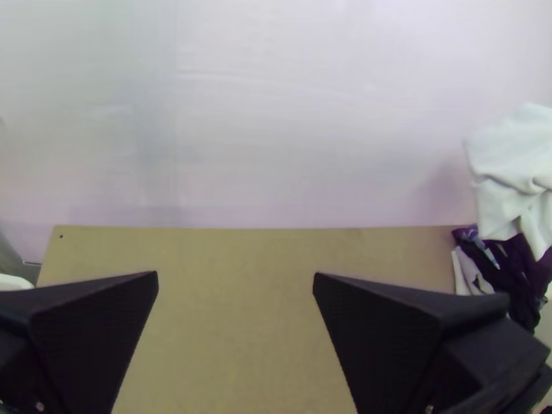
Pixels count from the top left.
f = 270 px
Point 109,101 closer than 18 cm to the lens? No
If you stretched a string from point 313,165 straight to point 214,110, how long would it be (cm)? Leave out the unit. 24.2
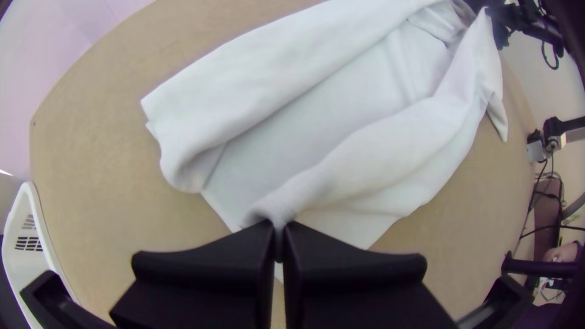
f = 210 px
Point 346,42 closer than 28 cm to the lens? Yes
If you stretched a string from point 311,162 straight to point 128,224, how long would it be (cm)? Leave out the unit. 18.9
